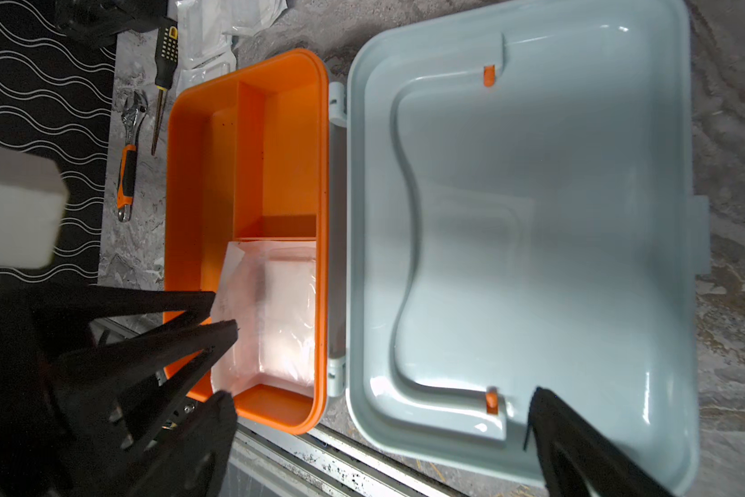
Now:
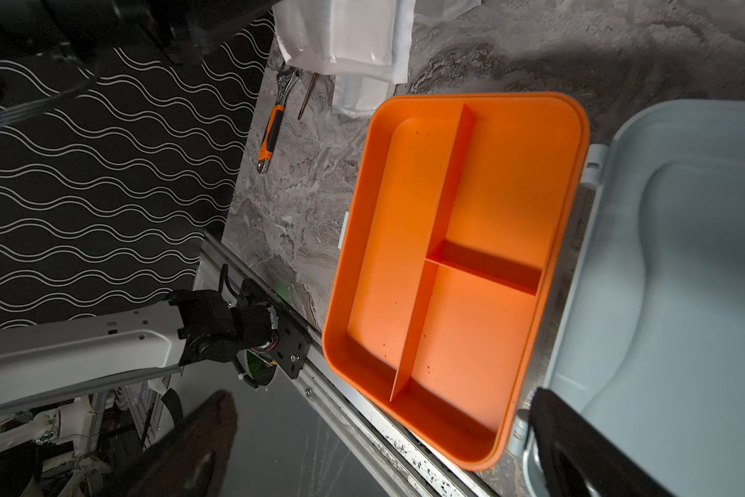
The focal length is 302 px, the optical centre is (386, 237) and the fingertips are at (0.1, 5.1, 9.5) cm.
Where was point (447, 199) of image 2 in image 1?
[251, 178]
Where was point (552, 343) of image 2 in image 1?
[345, 277]
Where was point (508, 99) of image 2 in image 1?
[268, 66]
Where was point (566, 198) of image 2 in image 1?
[320, 137]
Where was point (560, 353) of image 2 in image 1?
[356, 289]
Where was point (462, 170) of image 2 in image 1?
[262, 147]
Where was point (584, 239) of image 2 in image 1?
[348, 173]
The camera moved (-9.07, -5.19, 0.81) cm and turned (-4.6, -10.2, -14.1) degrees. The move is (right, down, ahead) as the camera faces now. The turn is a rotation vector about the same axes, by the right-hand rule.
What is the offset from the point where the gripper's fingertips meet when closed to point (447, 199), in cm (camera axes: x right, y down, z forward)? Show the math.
Same point in image 1: (251, 178)
Lens distortion: small
Without the rotation = (251, 178) rotated by (4.6, 10.2, 14.1) degrees = (329, 133)
Parallax in x = 329 - 447 = -118 px
Pixels from centre = 329 - 386 = -57 px
Depth = (focal length * move right - pixels from centre * move ahead) / parallax = (302 * (-9.07) - (-57) * 0.81) / (-118) = (-2739.14 - (-46.17)) / (-118) = -2692.97 / (-118) = 22.8 cm
Right of the camera ~ 4.6 cm
Down from the camera ~ -2.7 cm
From the fingertips = (right, down, depth) - fingertips = (4.6, -2.7, 22.8) - (0.1, 5.1, 9.5) = (4.5, -7.8, 13.3) cm
Between the fingers? no
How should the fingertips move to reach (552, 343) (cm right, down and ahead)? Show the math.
Same point in image 1: (345, 277)
Lens distortion: small
Without the rotation = (345, 277) rotated by (4.6, 10.2, 14.1) degrees = (393, 248)
Parallax in x = 393 - 552 = -159 px
Pixels from centre = 393 - 386 = 7 px
Depth = (focal length * move right - pixels from centre * move ahead) / parallax = (302 * (-9.07) - 7 * 0.81) / (-159) = (-2739.14 - 5.67) / (-159) = -2744.81 / (-159) = 17.3 cm
Right of the camera ~ 9.5 cm
Down from the camera ~ 5.6 cm
From the fingertips = (right, down, depth) - fingertips = (9.5, 5.6, 17.3) - (0.1, 5.1, 9.5) = (9.4, 0.5, 7.8) cm
Between the fingers? no
